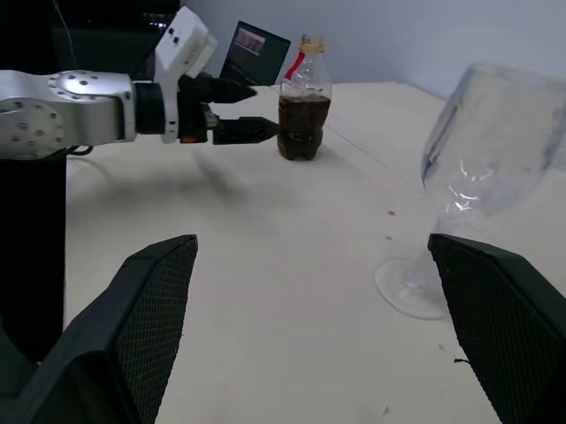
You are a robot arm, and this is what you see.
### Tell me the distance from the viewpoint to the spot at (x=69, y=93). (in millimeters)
298 mm.

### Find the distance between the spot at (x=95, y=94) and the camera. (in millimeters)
304 mm.

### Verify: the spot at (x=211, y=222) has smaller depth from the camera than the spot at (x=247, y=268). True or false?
False.

